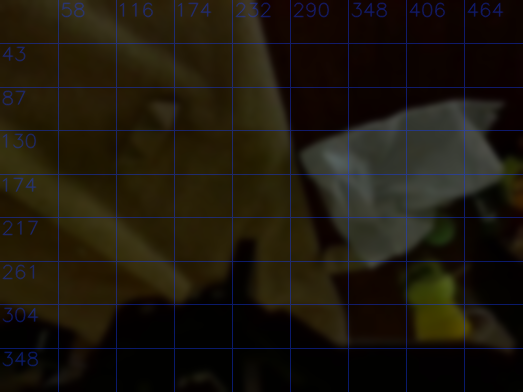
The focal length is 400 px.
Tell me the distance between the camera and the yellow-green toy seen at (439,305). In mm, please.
449 mm.
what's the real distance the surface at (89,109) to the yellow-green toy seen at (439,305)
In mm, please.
410 mm.
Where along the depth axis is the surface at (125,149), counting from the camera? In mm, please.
329 mm.
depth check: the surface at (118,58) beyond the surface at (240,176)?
No.
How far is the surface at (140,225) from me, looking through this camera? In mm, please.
385 mm.
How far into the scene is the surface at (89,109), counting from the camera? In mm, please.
310 mm.
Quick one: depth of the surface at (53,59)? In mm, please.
284 mm.
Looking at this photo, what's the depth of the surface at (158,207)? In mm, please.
375 mm.
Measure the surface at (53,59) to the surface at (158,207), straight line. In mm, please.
145 mm.
